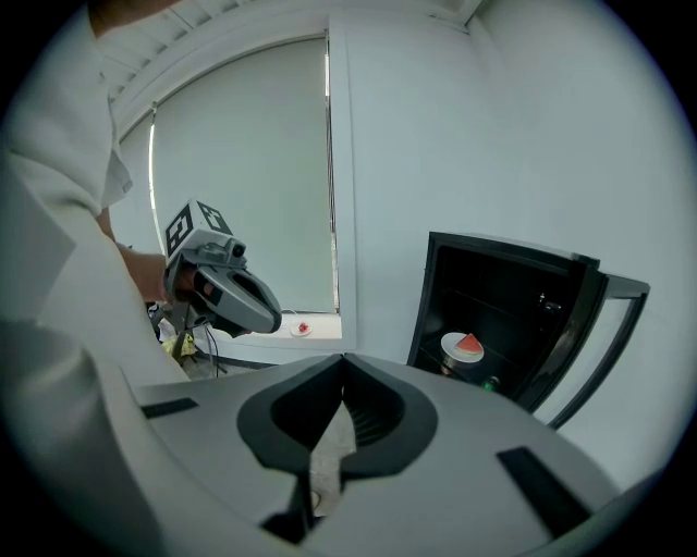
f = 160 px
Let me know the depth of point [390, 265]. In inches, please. About 33.3 inches
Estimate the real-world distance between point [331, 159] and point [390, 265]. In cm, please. About 63.1 centimetres
